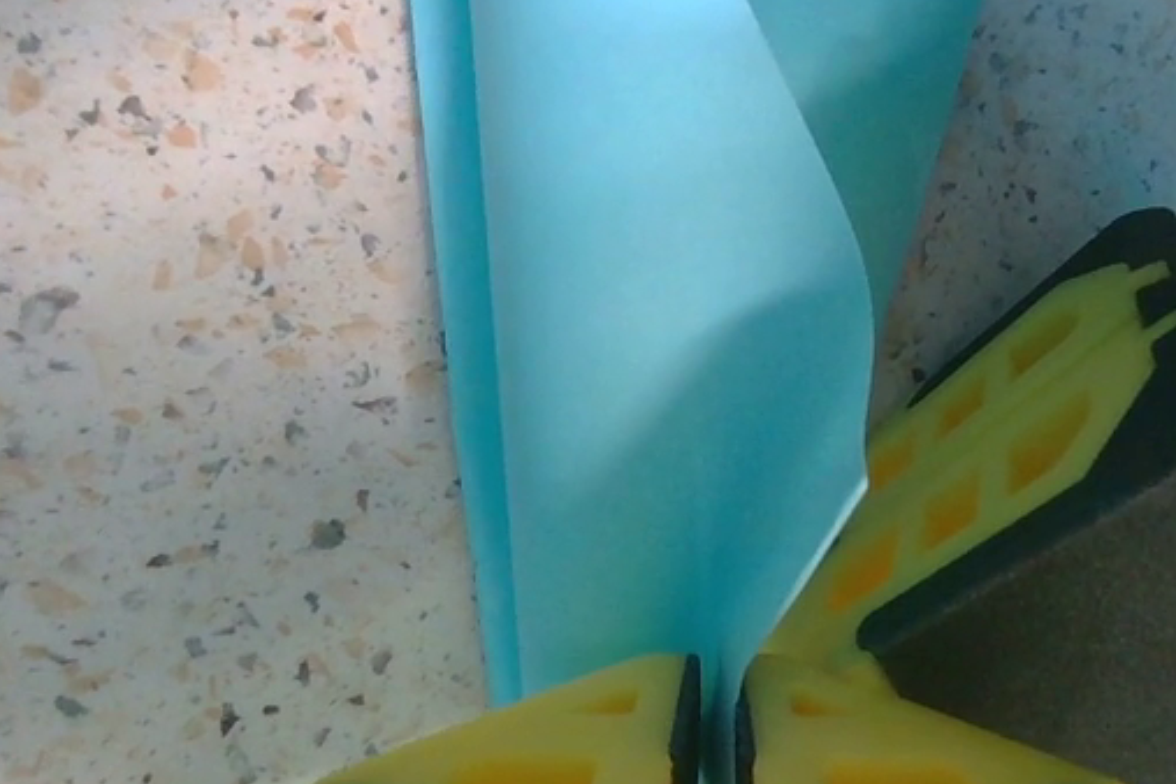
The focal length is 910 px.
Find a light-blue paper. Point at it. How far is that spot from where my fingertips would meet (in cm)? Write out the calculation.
Where the fingertips would meet: at (715, 699), depth ≈ 9.3 cm
Light-blue paper: at (694, 33), depth ≈ 10.7 cm
Ahead = object depth - fingertip depth = 10.7 - 9.3 = 1.4 cm
Right of the fingertips ≈ -0.2 cm
Down from the fingertips ≈ -7.4 cm
Total distance = √(ahead² + right² + down²) = √(1.4² + (-0.2)² + (-7.4)²) = 7.5 cm
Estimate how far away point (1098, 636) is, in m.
0.07
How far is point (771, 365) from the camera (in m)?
0.11
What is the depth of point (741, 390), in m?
0.11
